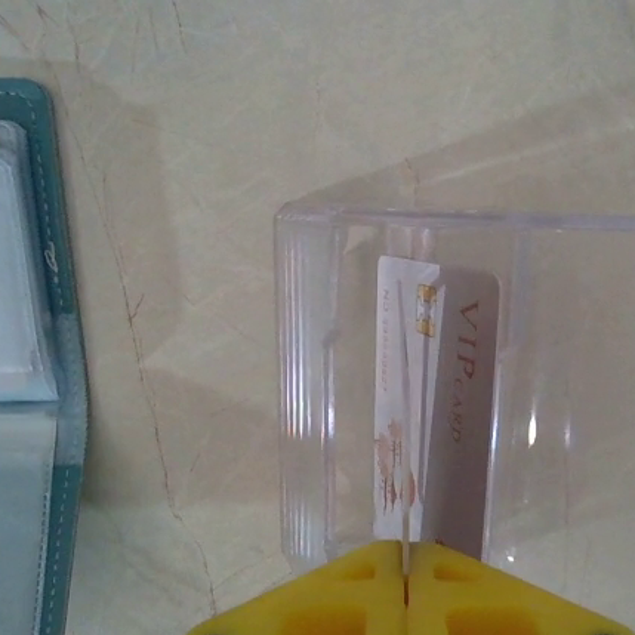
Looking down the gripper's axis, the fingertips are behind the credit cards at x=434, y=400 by 2.6 centimetres.
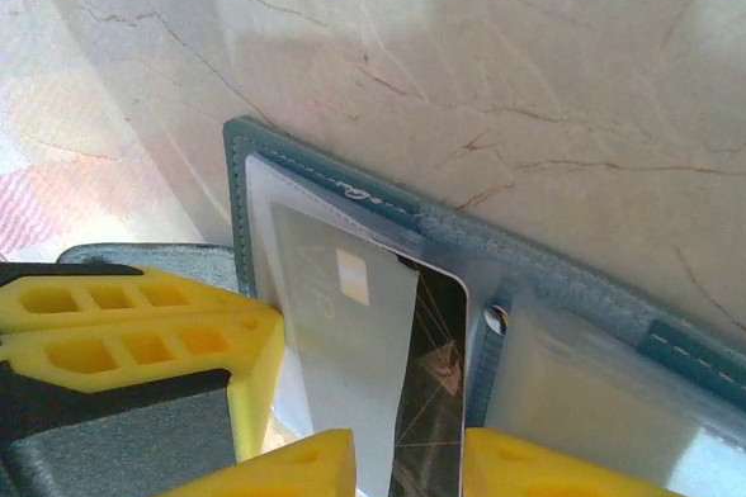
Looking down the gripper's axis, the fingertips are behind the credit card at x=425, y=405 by 1.3 centimetres.
